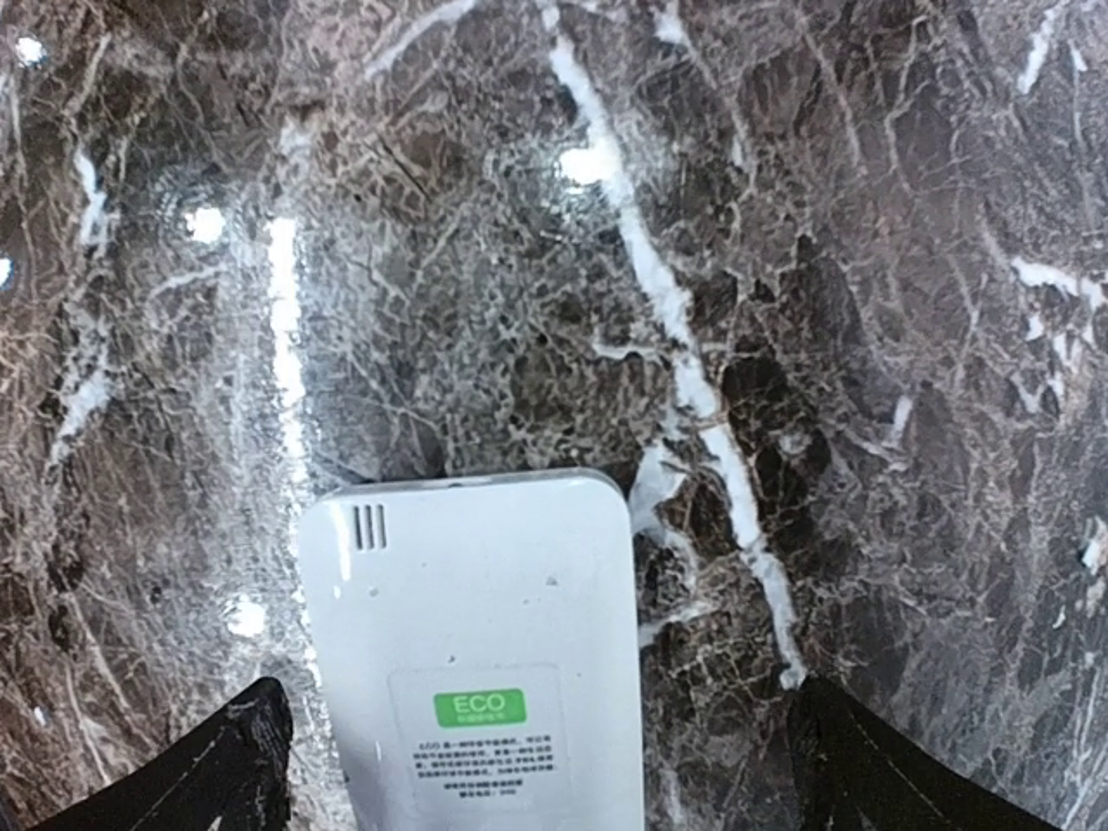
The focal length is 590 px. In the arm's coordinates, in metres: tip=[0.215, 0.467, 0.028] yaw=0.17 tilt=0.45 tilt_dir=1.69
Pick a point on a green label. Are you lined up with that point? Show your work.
Green label: pixel (487, 708)
Going straight down, the gripper lands at: (540, 718)
Error right in the image ≈ -0.009 m
Error up in the image ≈ 0.003 m
Image right, in the arm's axes = (cos(yaw), sin(yaw)) = (cos(0.17), sin(0.17)) = (0.986, 0.169)
Image up, in the arm's axes = (-sin(yaw), cos(yaw)) = (-0.169, 0.986)
Move = error right × image right + error up × image up = -0.009 × (0.986, 0.169) + 0.003 × (-0.169, 0.986) = (-0.009, 0.001) m
Goal = tip + move = (0.215, 0.467) + (-0.009, 0.001) = (0.206, 0.468) m
Distance to move = √((-0.009)² + 0.001²) = 0.009 m
Lined up (within 0.02 m)? 0.009 < 0.02, so yes
